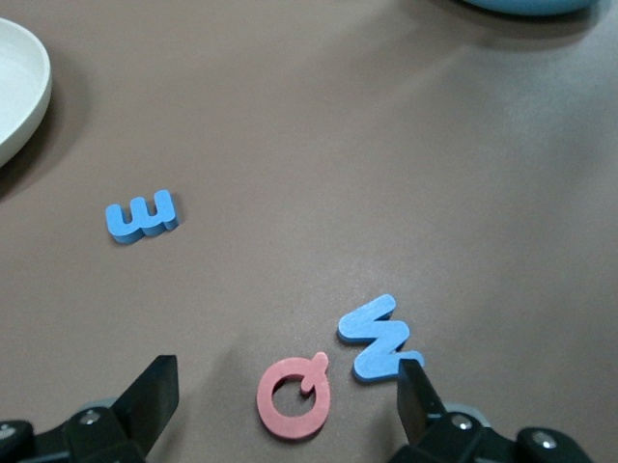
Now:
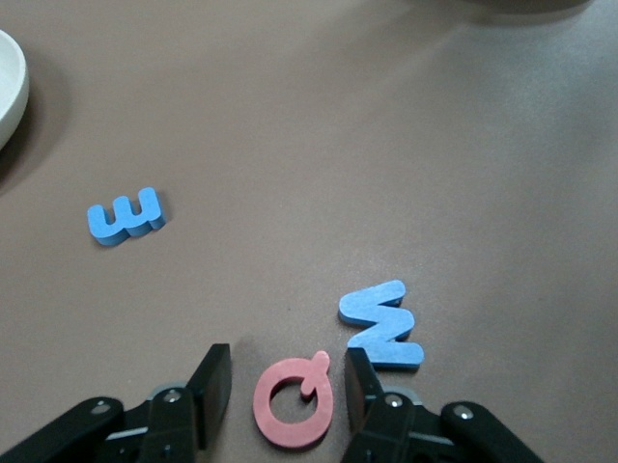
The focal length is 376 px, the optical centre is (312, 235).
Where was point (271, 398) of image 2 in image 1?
[273, 393]
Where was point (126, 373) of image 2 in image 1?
[139, 364]
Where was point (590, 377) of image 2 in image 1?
[563, 387]
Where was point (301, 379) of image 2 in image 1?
[302, 377]
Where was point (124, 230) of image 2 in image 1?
[139, 229]
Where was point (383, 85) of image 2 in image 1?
[389, 101]
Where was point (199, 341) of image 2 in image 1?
[209, 338]
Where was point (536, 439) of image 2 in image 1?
hidden
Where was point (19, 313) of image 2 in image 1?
[40, 303]
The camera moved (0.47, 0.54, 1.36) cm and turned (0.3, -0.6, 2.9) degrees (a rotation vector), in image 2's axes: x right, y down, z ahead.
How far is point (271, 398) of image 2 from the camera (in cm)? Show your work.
Same point in image 1: (273, 393)
Lens distortion: small
Corrected for the turn = (273, 393) rotated by (-0.3, 0.6, -2.9) degrees = (285, 397)
Disparity in x = 285 − 271 = 14 px
Pixels from centre = 285 − 312 = -27 px
Depth = (focal length × move right − pixels from centre × move ahead) / disparity = (376 × 0.47 − (-27) × 1.36) / 14 = (176.72 − (-36.72)) / 14 = 213.44 / 14 = 15.2 cm
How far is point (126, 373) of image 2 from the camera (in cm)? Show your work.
Same point in image 1: (139, 364)
Lens distortion: small
Corrected for the turn = (139, 364) rotated by (-0.3, 0.6, -2.9) degrees = (150, 374)
Disparity in x = 150 − 126 = 24 px
Pixels from centre = 150 − 312 = -162 px
Depth = (focal length × move right − pixels from centre × move ahead) / disparity = (376 × 0.47 − (-162) × 1.36) / 24 = (176.72 − (-220.32)) / 24 = 397.04 / 24 = 16.5 cm
